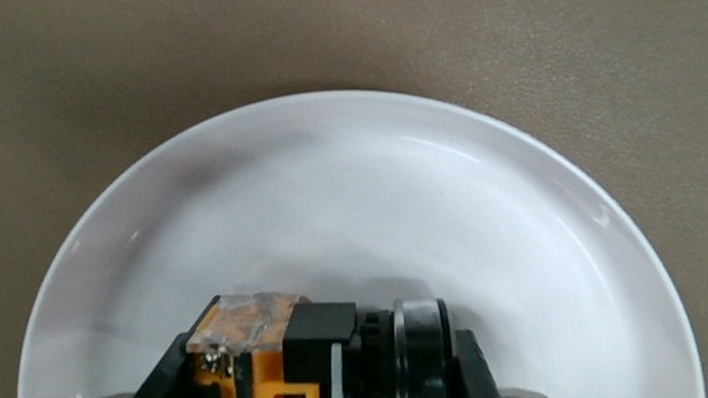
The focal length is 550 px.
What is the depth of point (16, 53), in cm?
16.0
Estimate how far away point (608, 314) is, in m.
0.151
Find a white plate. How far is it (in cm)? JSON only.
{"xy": [368, 199], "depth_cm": 15.3}
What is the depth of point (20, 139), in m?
0.162
